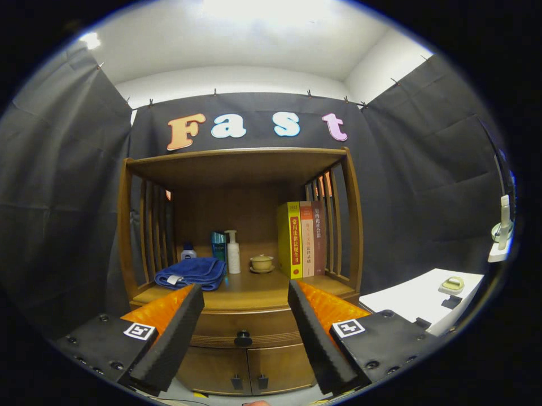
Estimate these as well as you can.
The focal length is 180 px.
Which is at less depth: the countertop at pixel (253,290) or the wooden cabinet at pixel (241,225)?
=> the countertop
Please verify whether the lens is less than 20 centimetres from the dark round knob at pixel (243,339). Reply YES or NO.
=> NO
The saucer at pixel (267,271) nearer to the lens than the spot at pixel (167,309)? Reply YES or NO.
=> NO
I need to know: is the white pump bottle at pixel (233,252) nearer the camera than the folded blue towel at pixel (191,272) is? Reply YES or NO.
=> NO
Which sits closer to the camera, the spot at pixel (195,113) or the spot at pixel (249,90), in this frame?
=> the spot at pixel (195,113)
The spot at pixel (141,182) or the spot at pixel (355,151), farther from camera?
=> the spot at pixel (355,151)
